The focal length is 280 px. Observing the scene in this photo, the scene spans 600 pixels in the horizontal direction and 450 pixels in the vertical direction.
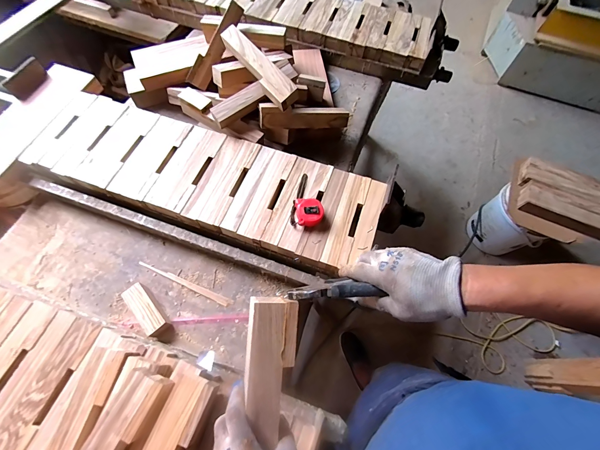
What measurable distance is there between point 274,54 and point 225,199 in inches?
19.42

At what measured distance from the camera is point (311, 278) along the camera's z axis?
0.643 metres

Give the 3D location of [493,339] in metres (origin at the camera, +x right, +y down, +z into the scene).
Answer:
(0.909, 0.540, 1.323)

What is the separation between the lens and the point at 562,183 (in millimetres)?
773

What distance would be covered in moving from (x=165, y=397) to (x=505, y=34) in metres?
2.703

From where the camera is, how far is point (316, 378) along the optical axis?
4.073ft

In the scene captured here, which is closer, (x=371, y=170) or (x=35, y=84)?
(x=35, y=84)

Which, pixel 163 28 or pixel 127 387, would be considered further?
pixel 163 28

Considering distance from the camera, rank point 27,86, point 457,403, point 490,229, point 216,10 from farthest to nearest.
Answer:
1. point 490,229
2. point 216,10
3. point 27,86
4. point 457,403

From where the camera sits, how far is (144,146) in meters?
0.722

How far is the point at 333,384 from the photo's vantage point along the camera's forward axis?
1210 millimetres

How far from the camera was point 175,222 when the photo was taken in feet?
2.244

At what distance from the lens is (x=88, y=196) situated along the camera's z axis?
28.06 inches

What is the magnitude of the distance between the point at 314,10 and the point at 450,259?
3.364 ft

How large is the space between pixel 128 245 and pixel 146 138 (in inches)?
10.99

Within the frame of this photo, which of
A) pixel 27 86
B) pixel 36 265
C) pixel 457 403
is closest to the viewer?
pixel 457 403

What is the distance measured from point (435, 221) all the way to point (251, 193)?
3.996 ft

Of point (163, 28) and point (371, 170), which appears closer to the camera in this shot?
point (163, 28)

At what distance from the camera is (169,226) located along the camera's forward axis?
0.683 metres

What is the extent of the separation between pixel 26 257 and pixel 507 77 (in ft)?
8.959

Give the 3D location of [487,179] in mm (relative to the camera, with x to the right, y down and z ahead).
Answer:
(1129, -274, 1695)

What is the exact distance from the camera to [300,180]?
69.7cm

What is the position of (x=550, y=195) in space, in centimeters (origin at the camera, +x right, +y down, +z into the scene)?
(67.5, -7.9, 75.8)
